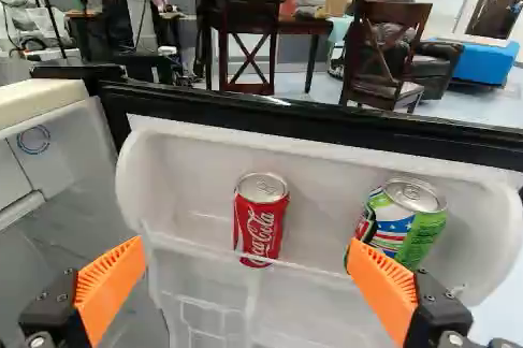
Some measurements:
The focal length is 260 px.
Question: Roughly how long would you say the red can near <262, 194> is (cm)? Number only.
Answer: 8.9

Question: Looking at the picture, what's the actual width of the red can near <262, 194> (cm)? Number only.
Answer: 4.9

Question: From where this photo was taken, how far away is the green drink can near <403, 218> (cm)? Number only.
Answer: 21.9

